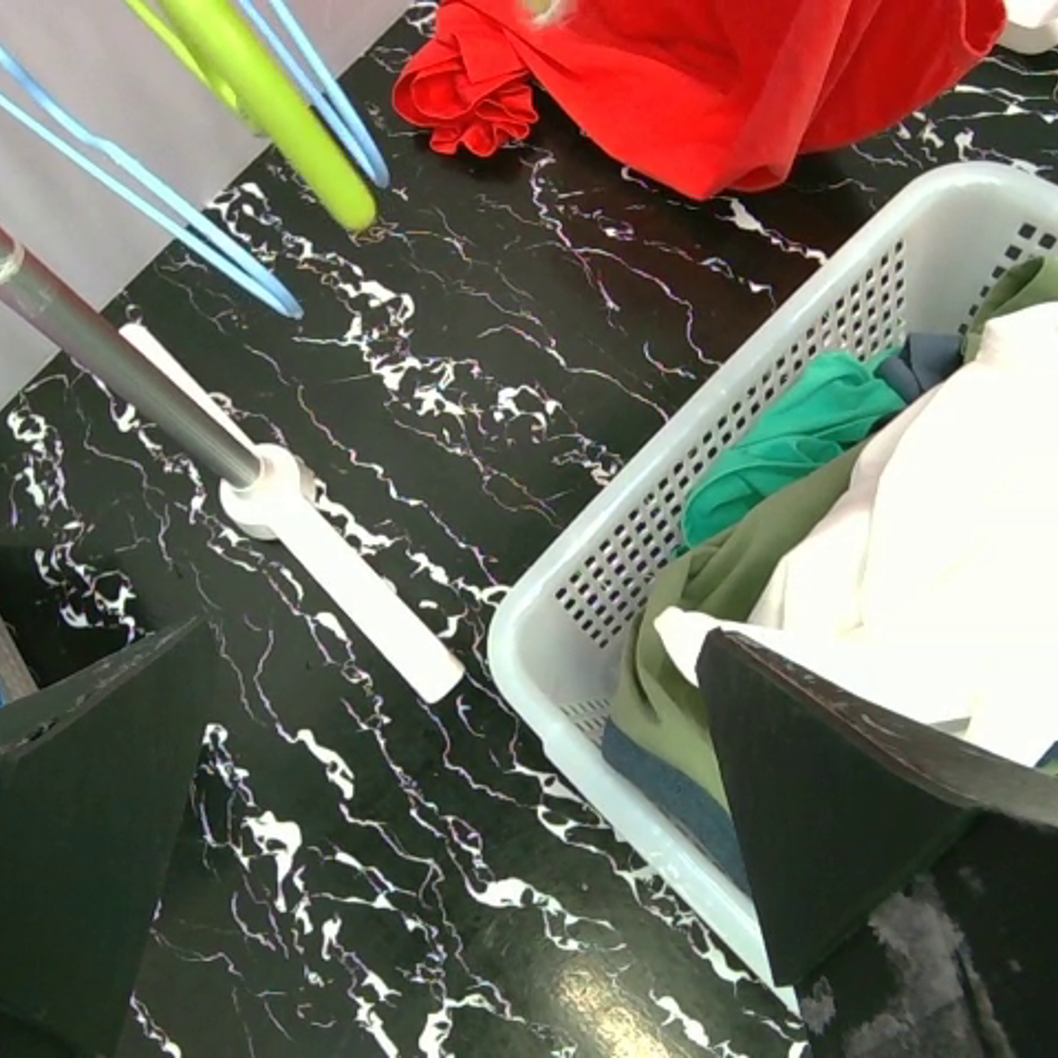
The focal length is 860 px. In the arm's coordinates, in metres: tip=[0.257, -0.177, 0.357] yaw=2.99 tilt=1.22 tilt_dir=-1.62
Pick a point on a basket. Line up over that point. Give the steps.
Basket: at (920, 265)
Spot straight below the gripper: (605, 767)
Error right in the image ≈ 0.169 m
Error up in the image ≈ 0.250 m
Image right, in the arm's axes = (cos(yaw), sin(yaw)) = (cos(2.99), sin(2.99)) = (-0.989, 0.151)
Image up, in the arm's axes = (-sin(yaw), cos(yaw)) = (-0.151, -0.989)
Move = error right × image right + error up × image up = 0.169 × (-0.989, 0.151) + 0.250 × (-0.151, -0.989) = (-0.205, -0.222) m
Goal = tip + move = (0.257, -0.177) + (-0.205, -0.222) = (0.052, -0.399) m
Length of the move = √((-0.205)² + (-0.222)²) = 0.302 m
Lined up to begin with (within 0.02 m)? 0.302 ≥ 0.02, so no
